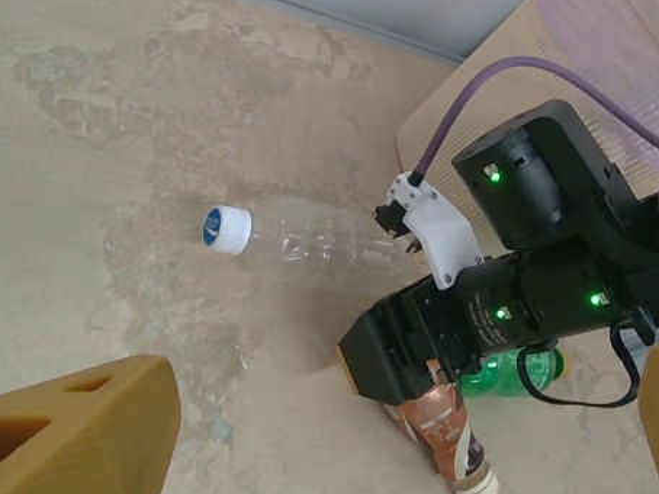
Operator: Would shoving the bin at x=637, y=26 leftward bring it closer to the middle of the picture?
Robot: yes
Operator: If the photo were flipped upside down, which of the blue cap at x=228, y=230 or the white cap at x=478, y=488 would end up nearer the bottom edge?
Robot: the blue cap
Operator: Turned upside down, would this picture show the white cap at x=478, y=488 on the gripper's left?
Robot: yes
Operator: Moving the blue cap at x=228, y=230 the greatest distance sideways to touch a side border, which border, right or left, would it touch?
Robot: right
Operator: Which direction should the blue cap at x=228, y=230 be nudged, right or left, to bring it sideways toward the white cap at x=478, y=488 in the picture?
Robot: right
